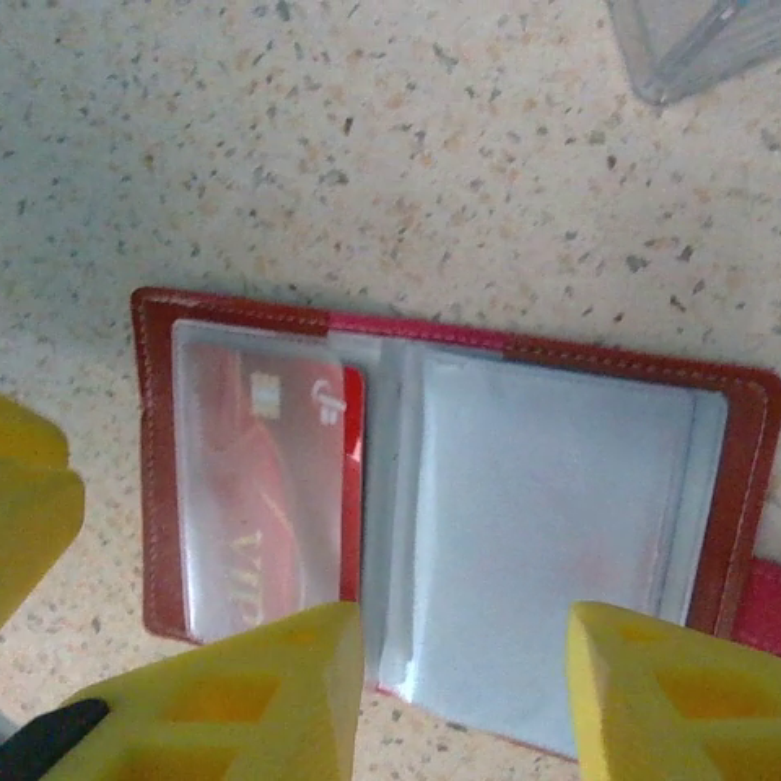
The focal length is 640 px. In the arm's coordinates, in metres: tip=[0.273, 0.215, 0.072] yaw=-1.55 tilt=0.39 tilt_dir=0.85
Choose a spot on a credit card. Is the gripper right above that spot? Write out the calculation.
Credit card: at (280, 488)
Going straight down, the gripper lands at: (530, 507)
Error right in the picture ≈ -0.063 m
Error up in the picture ≈ -0.002 m
Picture right, in the arm's axes = (cos(yaw), sin(yaw)) = (cos(-1.55), sin(-1.55)) = (0.021, -1.000)
Picture up, in the arm's axes = (-sin(yaw), cos(yaw)) = (1.000, 0.021)
Move = error right × picture right + error up × picture up = -0.063 × (0.021, -1.000) + (-0.002) × (1.000, 0.021) = (-0.003, 0.063) m
New position = tip + move = (0.273, 0.215) + (-0.003, 0.063) = (0.270, 0.278) m
Length of the move = √((-0.003)² + 0.063²) = 0.063 m
Lined up (within 0.02 m)? 0.063 ≥ 0.02, so no
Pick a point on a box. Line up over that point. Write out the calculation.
Box: at (728, 33)
Going straight down, the gripper lands at: (530, 507)
Error right in the picture ≈ 0.036 m
Error up in the picture ≈ 0.095 m
Picture right, in the arm's axes = (cos(yaw), sin(yaw)) = (cos(-1.55), sin(-1.55)) = (0.021, -1.000)
Picture up, in the arm's axes = (-sin(yaw), cos(yaw)) = (1.000, 0.021)
Move = error right × picture right + error up × picture up = 0.036 × (0.021, -1.000) + 0.095 × (1.000, 0.021) = (0.096, -0.034) m
New position = tip + move = (0.273, 0.215) + (0.096, -0.034) = (0.369, 0.181) m
Length of the move = √(0.096² + (-0.034)²) = 0.102 m
Lined up before moving (within 0.02 m)? 0.102 ≥ 0.02, so no
